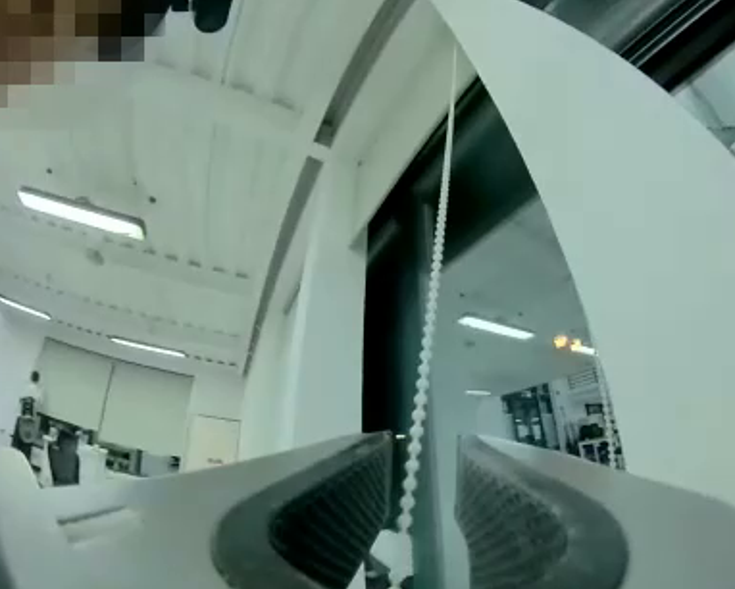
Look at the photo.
Estimate the distance between the camera and the surface at (420,274). Report lengths in m.
1.141 m.
Could you estimate how much farther the surface at (276,366) is from the camera than the surface at (568,52)? Report lengths in m.
2.185 m.
What depth does the camera see the surface at (218,70) at? Report lengths in m.
1.153 m.
What's the distance to the surface at (202,403) from the camera position? Report lengths in m.
4.774 m.
whether the surface at (576,108) is farther from the viewer than the surface at (208,424)
Write 1 for yes and 0 for no.
0
How much is the distance from the surface at (576,108) to the surface at (568,52)? Report lengths in m.
0.051 m.
